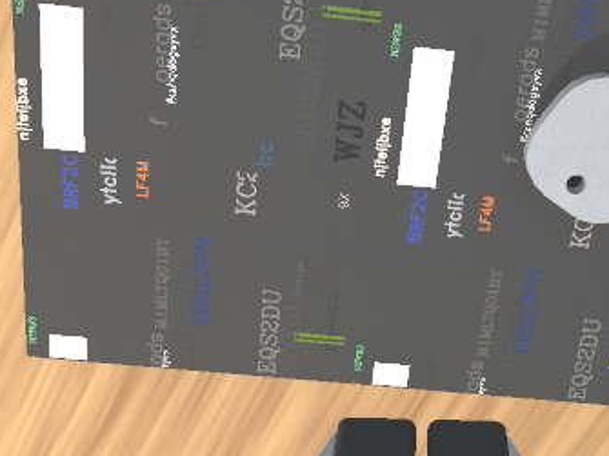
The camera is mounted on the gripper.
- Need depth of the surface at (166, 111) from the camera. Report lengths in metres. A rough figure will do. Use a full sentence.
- The estimated depth of the surface at (166, 111) from the camera is 0.19 metres.
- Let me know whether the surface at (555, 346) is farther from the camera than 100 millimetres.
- Yes
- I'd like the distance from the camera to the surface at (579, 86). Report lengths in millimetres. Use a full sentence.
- The camera sees the surface at (579, 86) at a depth of 181 millimetres.
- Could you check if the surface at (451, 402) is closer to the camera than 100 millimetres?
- No
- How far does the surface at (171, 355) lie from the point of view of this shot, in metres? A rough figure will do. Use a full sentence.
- Looking through the camera, the surface at (171, 355) is about 0.21 metres away.
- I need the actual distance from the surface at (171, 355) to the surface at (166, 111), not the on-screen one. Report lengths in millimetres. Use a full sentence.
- From the surface at (171, 355) to the surface at (166, 111) it is 53 millimetres.
